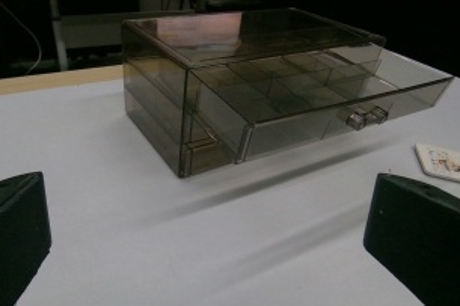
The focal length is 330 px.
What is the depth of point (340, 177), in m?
0.324
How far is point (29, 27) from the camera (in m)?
1.687
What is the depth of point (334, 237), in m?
0.263
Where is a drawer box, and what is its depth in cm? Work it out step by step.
Location: (273, 83)
Opposite edges: (124, 100), (452, 79)
Size in pixels = √((452 - 124)² + (100 - 79)²) = 329 px
Physical size ≈ 31.1 cm
Depth = focal length × physical size / size in pixels = 330 × 31.1 / 329 = 31.2 cm
